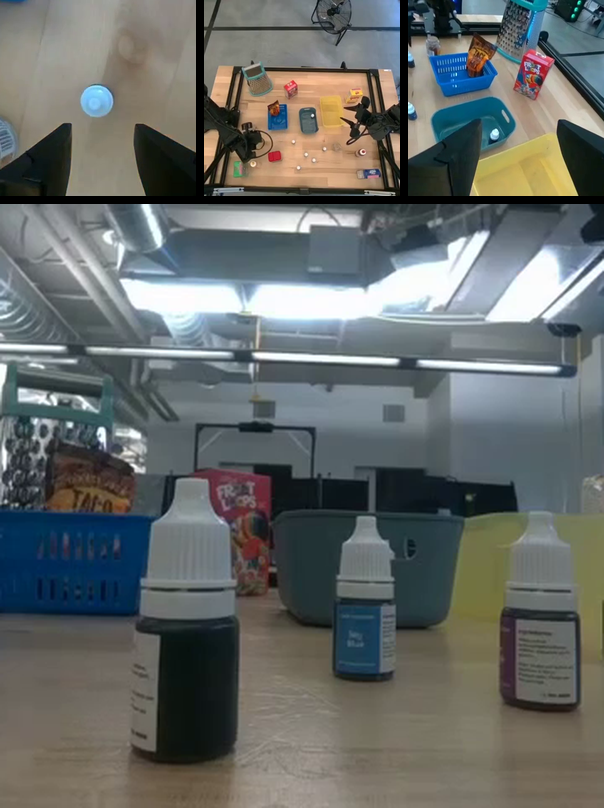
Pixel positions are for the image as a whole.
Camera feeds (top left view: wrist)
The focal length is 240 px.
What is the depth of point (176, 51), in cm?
15.6
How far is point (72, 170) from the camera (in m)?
0.165
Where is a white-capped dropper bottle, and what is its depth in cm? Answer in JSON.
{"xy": [96, 101], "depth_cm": 12.9}
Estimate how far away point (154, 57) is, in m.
0.157
